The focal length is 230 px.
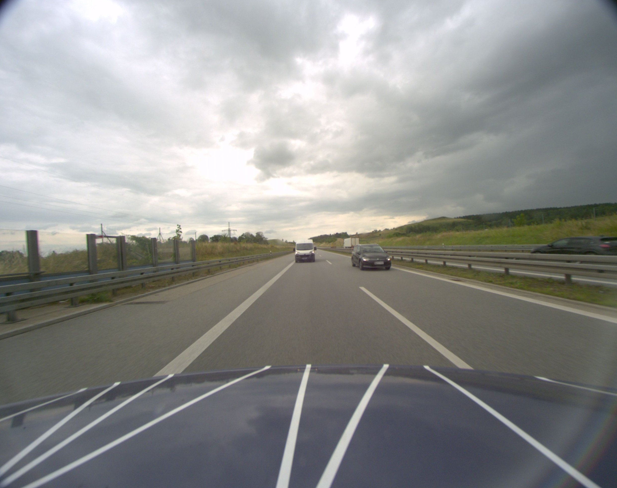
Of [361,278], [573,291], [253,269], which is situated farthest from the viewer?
[253,269]

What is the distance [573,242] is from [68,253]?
121 ft

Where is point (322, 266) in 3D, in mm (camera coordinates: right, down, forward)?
(1199, 1909, 19241)

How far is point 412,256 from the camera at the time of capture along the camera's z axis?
15.8 meters

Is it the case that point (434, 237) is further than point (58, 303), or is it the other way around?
point (434, 237)

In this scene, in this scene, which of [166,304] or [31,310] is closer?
[31,310]

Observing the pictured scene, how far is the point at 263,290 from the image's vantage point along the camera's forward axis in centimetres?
909

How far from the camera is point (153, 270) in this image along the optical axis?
9.85 m

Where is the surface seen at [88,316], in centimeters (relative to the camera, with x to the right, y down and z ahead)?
(-577, 190, 598)

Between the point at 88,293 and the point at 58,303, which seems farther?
the point at 88,293

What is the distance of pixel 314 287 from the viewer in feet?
30.8

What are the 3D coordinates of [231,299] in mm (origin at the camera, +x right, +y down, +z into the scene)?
(-2630, 1879, 7727)

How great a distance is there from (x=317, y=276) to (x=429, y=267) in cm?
713

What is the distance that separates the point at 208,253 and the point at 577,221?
116ft

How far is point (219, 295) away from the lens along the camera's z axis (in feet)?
27.2

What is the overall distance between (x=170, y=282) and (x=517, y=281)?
14.8m

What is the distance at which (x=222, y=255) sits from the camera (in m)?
24.4

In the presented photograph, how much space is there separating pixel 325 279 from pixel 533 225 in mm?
29673

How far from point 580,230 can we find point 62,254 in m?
38.7

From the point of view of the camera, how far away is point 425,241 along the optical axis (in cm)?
5015

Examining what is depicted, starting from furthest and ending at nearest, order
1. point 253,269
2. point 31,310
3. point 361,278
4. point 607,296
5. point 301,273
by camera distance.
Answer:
point 253,269, point 301,273, point 361,278, point 607,296, point 31,310

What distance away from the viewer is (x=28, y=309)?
202 inches

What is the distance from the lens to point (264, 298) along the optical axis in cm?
762
